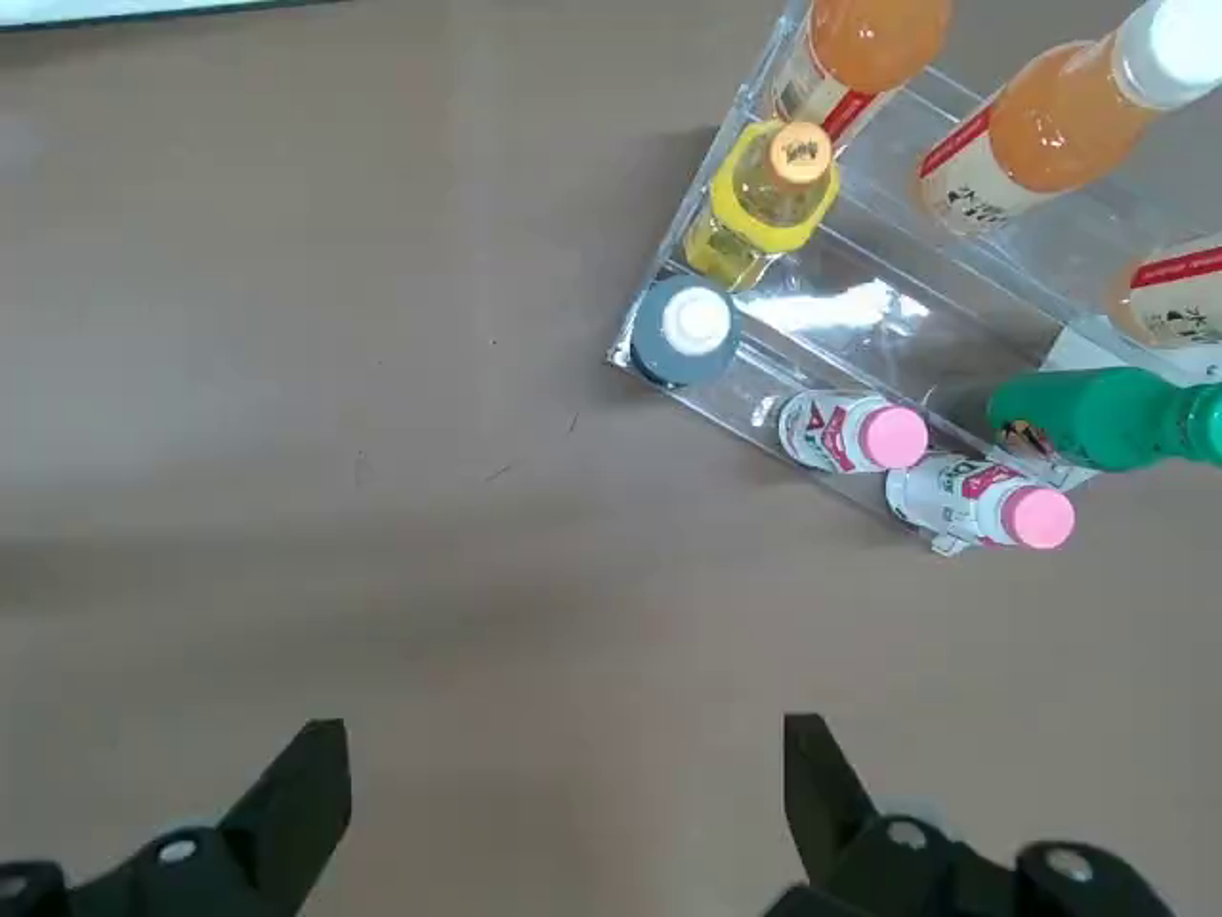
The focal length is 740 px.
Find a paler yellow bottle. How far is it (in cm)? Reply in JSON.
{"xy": [774, 186], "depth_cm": 35.0}
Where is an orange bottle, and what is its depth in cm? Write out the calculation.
Pixel: (1075, 109)
Edges: (1035, 58), (1118, 162)
Size in pixels = sqrt((1118 - 1035)^2 + (162 - 58)^2) = 133 px
Physical size: about 5.9 cm
Depth = focal length * physical size / size in pixels = 740 * 5.9 / 133 = 32.8 cm
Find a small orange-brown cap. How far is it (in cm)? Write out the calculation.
Pixel: (799, 151)
Edges: (768, 153), (831, 153)
Size in pixels = 831 - 768 = 63 px
Physical size: about 2.9 cm
Depth = focal length * physical size / size in pixels = 740 * 2.9 / 63 = 34.1 cm
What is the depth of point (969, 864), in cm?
9.5
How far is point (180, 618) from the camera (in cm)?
66.8
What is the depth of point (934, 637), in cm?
67.2
